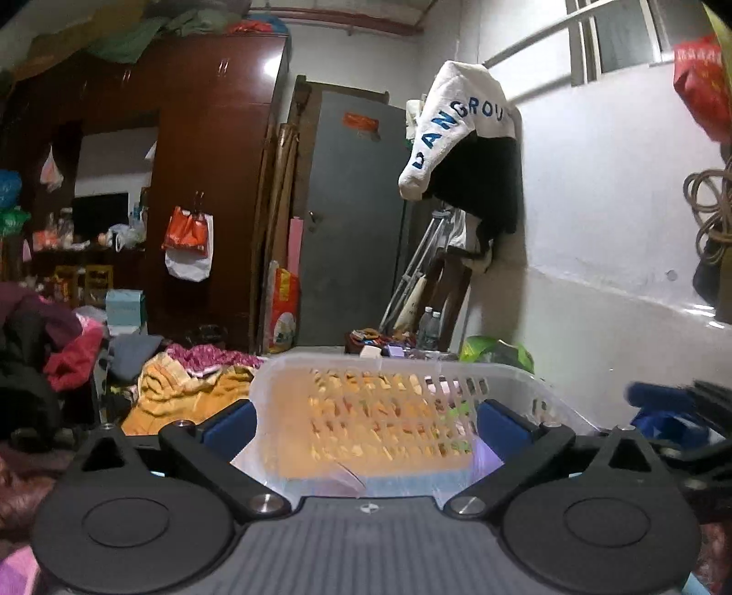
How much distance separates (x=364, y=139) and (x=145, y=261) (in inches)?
71.32

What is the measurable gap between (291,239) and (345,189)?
0.556 meters

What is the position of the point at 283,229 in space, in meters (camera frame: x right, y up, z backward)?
(-0.611, 0.704, -2.423)

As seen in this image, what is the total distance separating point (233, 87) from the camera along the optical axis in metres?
1.733

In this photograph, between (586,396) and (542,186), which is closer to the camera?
(586,396)

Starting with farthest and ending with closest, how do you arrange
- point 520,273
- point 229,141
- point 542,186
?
point 229,141
point 520,273
point 542,186

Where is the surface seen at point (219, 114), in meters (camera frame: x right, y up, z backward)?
(-0.962, 1.379, -1.778)

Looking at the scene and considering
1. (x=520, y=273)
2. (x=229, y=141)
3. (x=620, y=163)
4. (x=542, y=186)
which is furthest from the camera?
(x=229, y=141)

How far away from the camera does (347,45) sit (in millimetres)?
2221

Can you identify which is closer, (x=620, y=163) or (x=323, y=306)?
(x=620, y=163)

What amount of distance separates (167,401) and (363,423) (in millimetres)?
792

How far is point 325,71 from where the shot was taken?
227.0 cm

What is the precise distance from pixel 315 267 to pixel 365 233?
462 mm

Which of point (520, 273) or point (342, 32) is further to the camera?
point (342, 32)

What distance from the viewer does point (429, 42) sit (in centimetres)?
203.8

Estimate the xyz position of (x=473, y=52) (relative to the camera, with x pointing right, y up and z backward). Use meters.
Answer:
(0.619, 1.562, -1.422)

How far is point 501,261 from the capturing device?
1286mm

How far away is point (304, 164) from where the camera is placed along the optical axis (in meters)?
2.352

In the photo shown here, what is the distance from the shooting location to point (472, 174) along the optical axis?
1.084 metres

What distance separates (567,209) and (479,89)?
23.25 inches

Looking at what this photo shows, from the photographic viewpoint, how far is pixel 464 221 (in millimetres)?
1270

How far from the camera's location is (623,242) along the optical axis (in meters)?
0.695

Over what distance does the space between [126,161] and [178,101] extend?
87.0 cm
